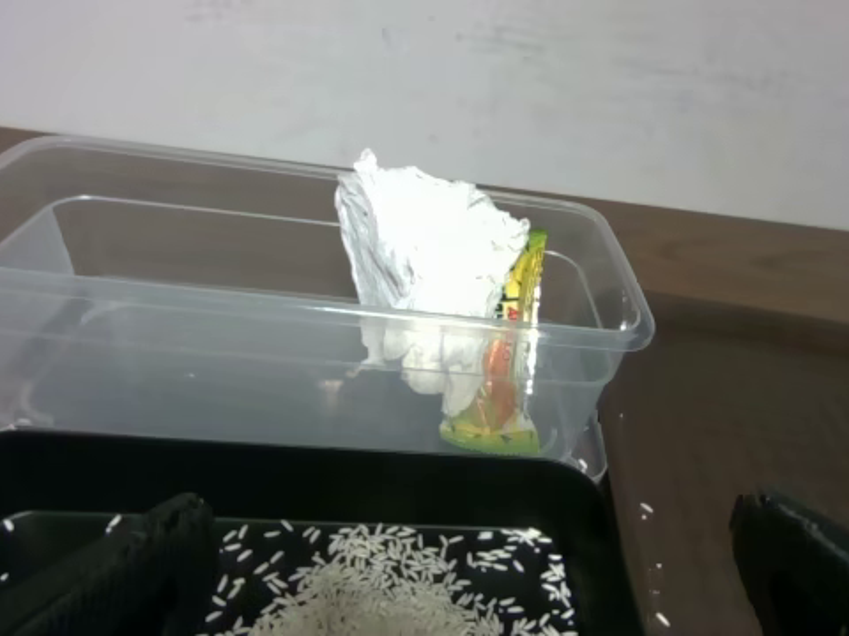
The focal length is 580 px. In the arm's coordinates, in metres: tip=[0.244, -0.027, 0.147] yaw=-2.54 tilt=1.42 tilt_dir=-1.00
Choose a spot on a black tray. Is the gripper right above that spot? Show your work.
Black tray: at (13, 474)
Going straight down, the gripper lands: below the image
Error right in the image ≈ -0.168 m
Error up in the image ≈ 0.097 m
Image right, in the arm's axes = (cos(yaw), sin(yaw)) = (cos(-2.54), sin(-2.54)) = (-0.824, -0.566)
Image up, in the arm's axes = (-sin(yaw), cos(yaw)) = (0.566, -0.824)
Move = error right * image right + error up * image up = -0.168 * (-0.824, -0.566) + 0.097 * (0.566, -0.824) = (0.193, 0.015) m
New position = tip + move = (0.244, -0.027) + (0.193, 0.015) = (0.437, -0.012) m
Distance to move = sqrt(0.193^2 + 0.015^2) = 0.194 m
Lined up (within 0.02 m)? 0.194 >= 0.02, so no
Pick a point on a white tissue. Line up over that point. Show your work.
White tissue: at (434, 244)
Going straight down, the gripper lands: below the image
Error right in the image ≈ -0.007 m
Error up in the image ≈ 0.221 m
Image right, in the arm's axes = (cos(yaw), sin(yaw)) = (cos(-2.54), sin(-2.54)) = (-0.824, -0.566)
Image up, in the arm's axes = (-sin(yaw), cos(yaw)) = (0.566, -0.824)
Move = error right * image right + error up * image up = -0.007 * (-0.824, -0.566) + 0.221 * (0.566, -0.824) = (0.131, -0.178) m
New position = tip + move = (0.244, -0.027) + (0.131, -0.178) = (0.375, -0.205) m
Distance to move = sqrt(0.131^2 + (-0.178)^2) = 0.221 m
Lined up already (within 0.02 m)? 0.221 >= 0.02, so no
